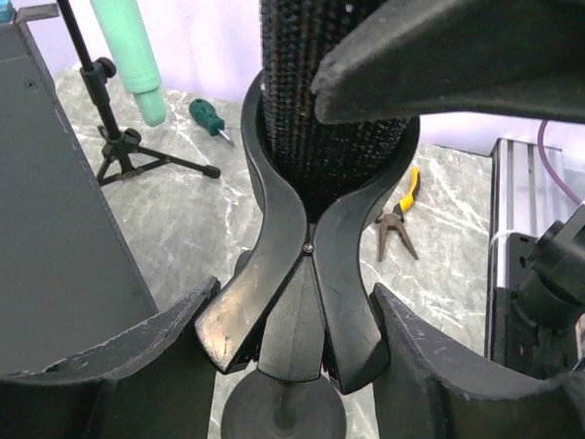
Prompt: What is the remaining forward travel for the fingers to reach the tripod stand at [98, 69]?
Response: 327 mm.

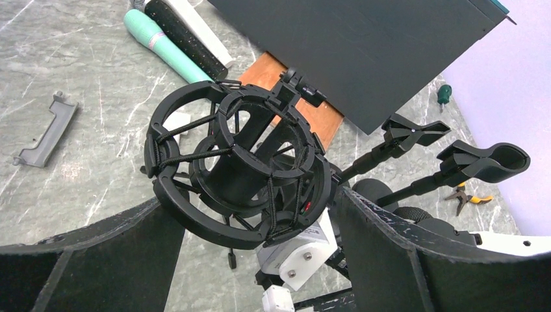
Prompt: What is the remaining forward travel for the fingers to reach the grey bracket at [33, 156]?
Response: 149 mm.

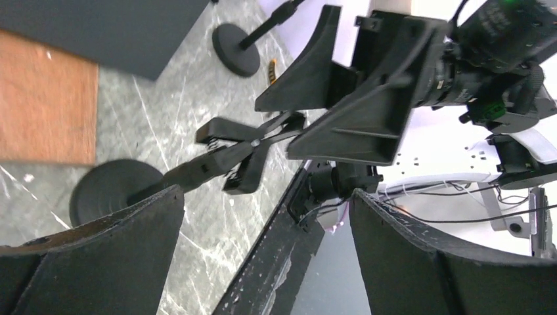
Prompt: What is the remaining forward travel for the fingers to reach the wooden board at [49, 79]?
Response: 166 mm.

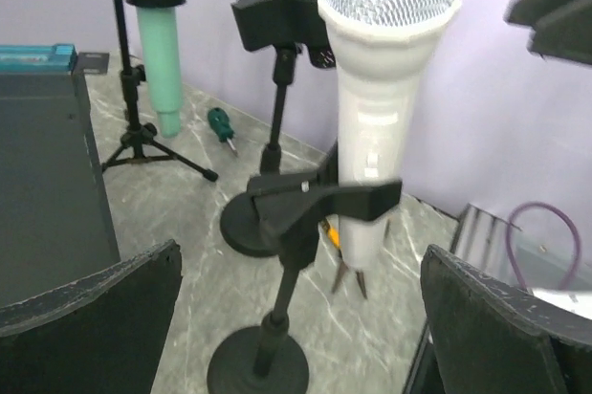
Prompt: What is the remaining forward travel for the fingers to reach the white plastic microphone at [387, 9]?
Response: 57 mm.

